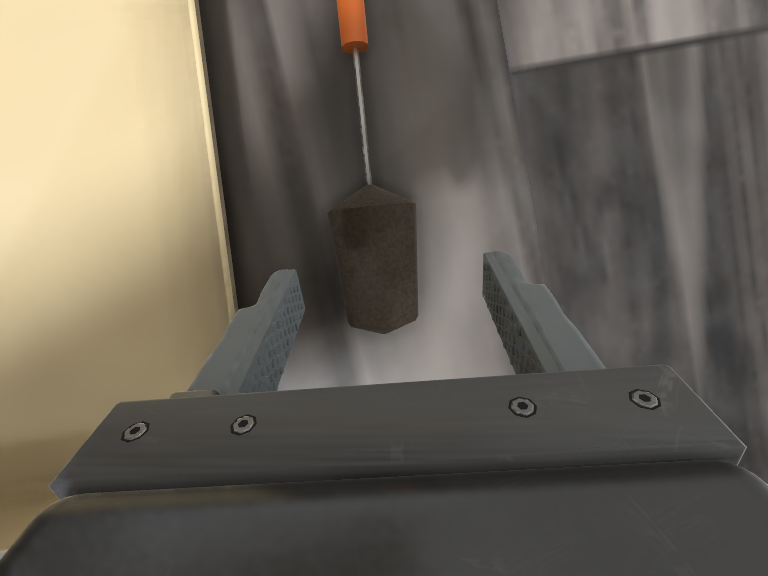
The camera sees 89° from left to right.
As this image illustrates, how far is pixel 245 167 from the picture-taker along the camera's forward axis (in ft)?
0.720

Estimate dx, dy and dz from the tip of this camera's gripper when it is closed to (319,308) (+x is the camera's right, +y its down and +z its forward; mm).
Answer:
(-41, 15, 69)

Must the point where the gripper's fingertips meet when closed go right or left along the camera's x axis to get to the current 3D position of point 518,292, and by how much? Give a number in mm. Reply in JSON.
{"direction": "right", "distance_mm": 40}

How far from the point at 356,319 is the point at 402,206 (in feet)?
0.207

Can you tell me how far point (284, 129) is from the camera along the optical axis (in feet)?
0.726

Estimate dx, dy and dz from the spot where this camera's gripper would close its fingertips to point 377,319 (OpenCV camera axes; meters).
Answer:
(-0.006, 0.019, 0.036)

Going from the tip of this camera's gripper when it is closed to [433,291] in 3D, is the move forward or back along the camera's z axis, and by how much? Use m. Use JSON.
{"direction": "forward", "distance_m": 0.080}

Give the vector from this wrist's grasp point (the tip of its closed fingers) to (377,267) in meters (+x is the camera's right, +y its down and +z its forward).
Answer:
(-0.006, -0.007, 0.029)

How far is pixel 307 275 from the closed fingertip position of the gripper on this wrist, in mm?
82

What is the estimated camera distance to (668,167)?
26.4 cm

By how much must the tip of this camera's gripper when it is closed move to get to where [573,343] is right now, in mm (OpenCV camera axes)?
(46, 17, -63)

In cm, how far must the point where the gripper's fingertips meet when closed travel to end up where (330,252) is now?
7.8

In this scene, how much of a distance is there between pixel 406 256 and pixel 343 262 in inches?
1.28

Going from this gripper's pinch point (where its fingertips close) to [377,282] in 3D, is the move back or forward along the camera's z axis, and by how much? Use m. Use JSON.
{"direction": "forward", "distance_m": 0.031}

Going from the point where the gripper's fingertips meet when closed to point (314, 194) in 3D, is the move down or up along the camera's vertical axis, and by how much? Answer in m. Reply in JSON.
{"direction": "up", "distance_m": 0.052}

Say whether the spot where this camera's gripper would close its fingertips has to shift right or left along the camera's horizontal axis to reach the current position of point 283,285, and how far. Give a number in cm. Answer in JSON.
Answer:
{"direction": "left", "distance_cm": 4.1}

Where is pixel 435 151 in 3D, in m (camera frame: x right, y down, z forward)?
(0.031, -0.083, 0.237)

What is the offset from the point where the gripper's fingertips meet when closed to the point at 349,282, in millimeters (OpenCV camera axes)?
(-21, 0, 38)

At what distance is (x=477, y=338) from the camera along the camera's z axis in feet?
0.824

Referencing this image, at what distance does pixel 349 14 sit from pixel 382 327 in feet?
0.505
